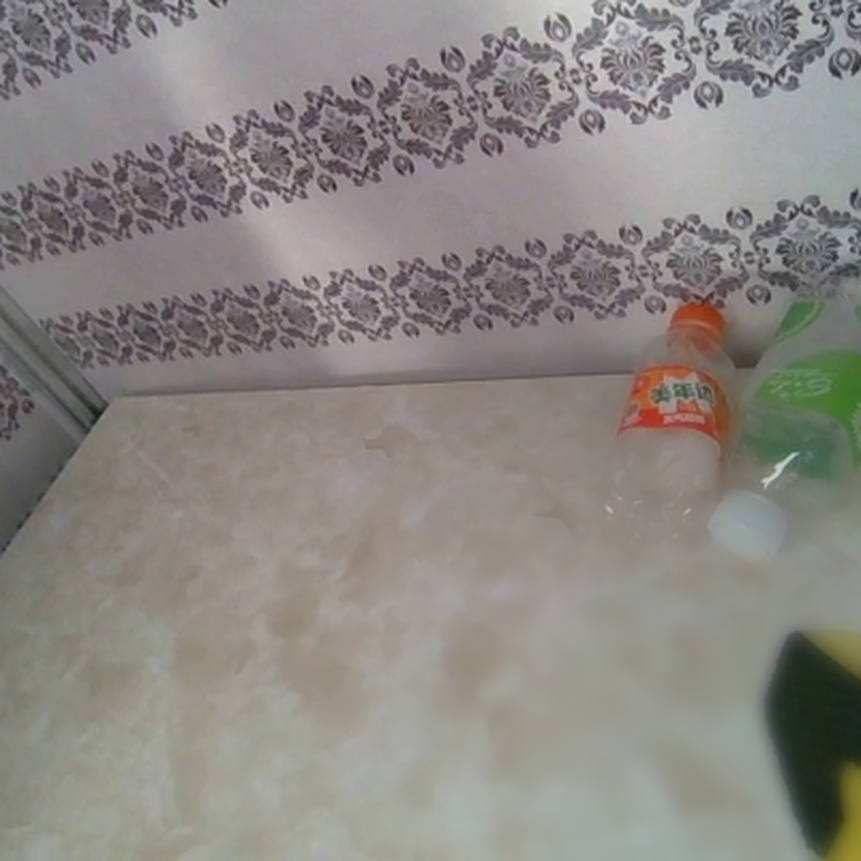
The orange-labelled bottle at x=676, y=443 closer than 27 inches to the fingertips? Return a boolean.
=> True
